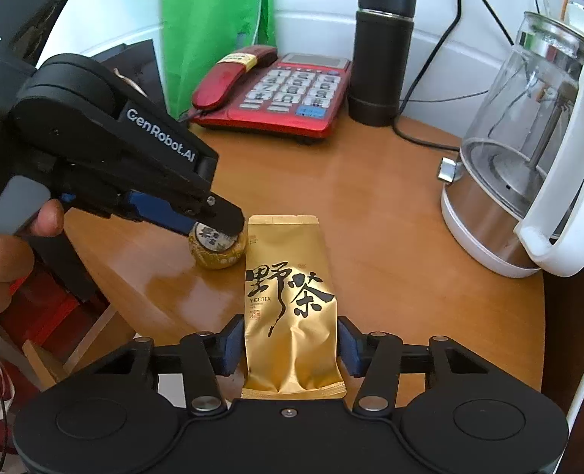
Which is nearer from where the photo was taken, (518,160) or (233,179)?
(518,160)

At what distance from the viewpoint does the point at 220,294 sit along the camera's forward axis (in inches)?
7.35

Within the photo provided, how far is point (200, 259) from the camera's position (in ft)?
0.608

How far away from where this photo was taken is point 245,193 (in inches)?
10.01

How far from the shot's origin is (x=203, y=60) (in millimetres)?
419

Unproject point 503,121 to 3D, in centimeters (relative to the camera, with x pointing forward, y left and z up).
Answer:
(15.7, -15.8, 9.0)

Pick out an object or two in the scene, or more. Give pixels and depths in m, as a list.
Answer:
- gold tea pouch (289, 309): 0.151 m

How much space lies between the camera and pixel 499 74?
14.9cm

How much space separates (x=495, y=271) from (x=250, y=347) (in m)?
0.206

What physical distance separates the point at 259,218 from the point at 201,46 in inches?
15.93

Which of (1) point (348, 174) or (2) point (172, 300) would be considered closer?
(2) point (172, 300)

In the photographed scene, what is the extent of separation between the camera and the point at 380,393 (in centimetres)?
5.8

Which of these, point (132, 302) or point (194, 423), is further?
point (132, 302)

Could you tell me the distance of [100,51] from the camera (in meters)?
0.384

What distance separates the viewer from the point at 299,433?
0.151 feet

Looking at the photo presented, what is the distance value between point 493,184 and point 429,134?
0.206 m

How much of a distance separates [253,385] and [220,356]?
0.039m

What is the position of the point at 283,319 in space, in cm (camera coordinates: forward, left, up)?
(14.6, 0.5, -4.4)
